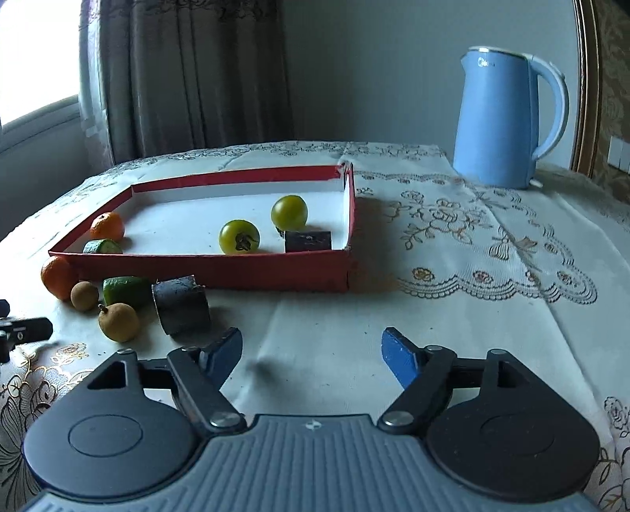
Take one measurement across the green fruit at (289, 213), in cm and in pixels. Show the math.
Actual span ≈ 3.4 cm
Opposite edges: (271, 213), (307, 213)
Span in pixels = 307 − 271 = 36 px
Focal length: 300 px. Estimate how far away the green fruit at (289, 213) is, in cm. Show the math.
Depth = focal length × actual span ÷ span in pixels = 300 × 3.4 ÷ 36 = 28.3 cm
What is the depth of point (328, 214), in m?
0.308
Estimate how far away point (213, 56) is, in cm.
85.2
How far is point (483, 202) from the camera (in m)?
0.336
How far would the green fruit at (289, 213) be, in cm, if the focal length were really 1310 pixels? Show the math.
Depth = focal length × actual span ÷ span in pixels = 1310 × 3.4 ÷ 36 = 123.7 cm
